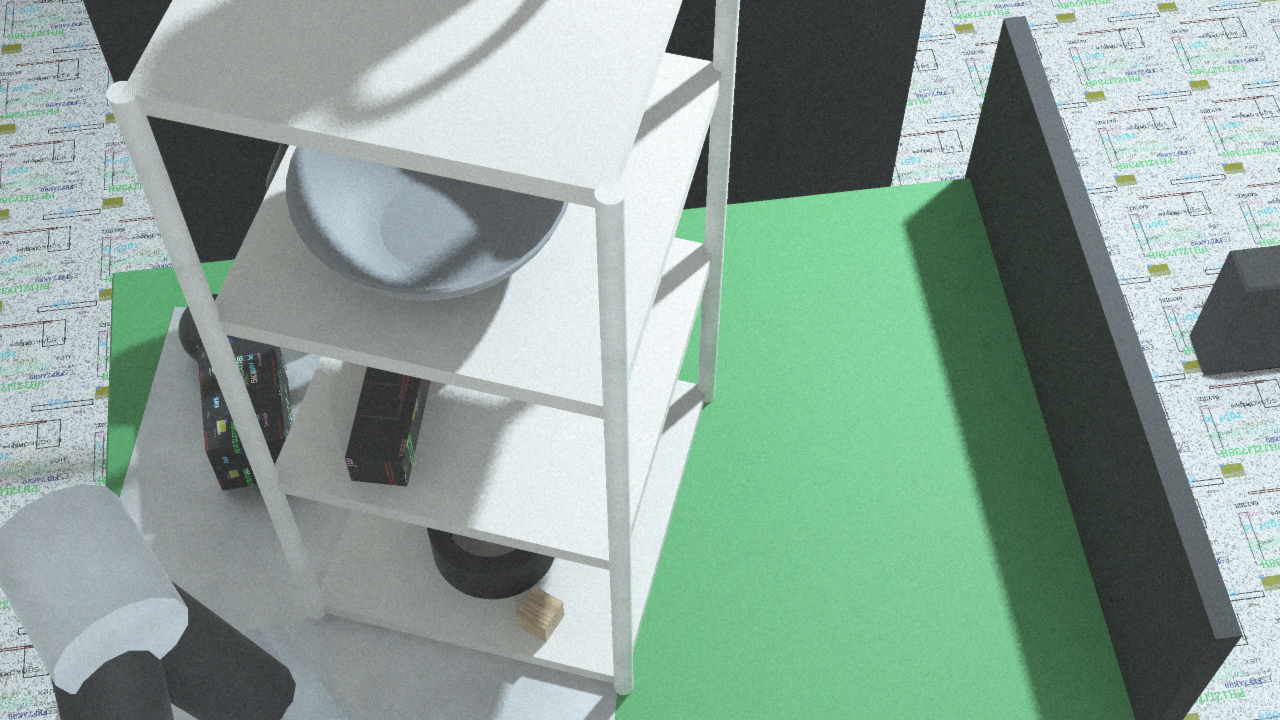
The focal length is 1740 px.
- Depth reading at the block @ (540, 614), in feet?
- Along the camera's viewing axis, the block @ (540, 614) is 5 ft out.
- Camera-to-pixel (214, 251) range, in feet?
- Along the camera's viewing axis, pixel (214, 251) is 7 ft out.
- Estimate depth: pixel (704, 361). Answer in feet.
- Pixel (704, 361) appears at a camera distance of 5 ft.
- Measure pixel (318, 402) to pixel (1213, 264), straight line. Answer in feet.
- Measured in 3D, the distance from pixel (318, 402) to pixel (1213, 264) is 6 ft.
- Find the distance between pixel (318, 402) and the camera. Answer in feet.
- The distance between the lens and pixel (318, 402) is 4 ft.
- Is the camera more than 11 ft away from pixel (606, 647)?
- no
